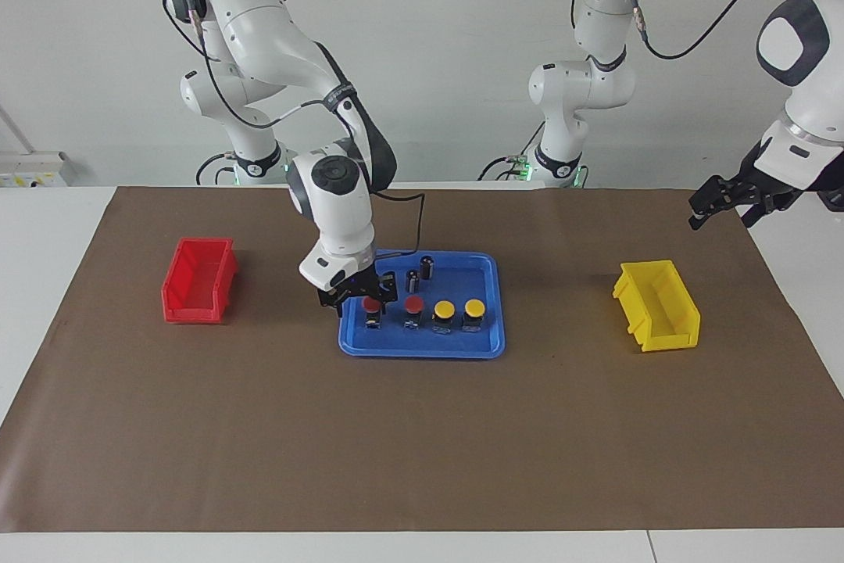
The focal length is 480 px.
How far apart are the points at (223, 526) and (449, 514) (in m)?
0.371
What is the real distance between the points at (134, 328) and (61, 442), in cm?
23.9
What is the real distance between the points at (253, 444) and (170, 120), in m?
1.399
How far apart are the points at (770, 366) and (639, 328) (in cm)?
27.2
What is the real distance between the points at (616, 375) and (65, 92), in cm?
194.5
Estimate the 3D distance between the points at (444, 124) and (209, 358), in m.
1.279
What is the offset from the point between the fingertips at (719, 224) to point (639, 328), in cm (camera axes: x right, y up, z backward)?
-3.0, -18.9, -20.4
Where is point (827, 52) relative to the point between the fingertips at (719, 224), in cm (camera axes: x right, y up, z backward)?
-3.1, 16.4, 23.5
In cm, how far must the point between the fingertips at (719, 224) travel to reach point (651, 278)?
29.4
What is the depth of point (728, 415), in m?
0.908
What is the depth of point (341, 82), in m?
0.769
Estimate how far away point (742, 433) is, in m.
0.887
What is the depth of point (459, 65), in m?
1.631
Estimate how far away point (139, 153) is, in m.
1.886
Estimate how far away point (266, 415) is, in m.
0.894
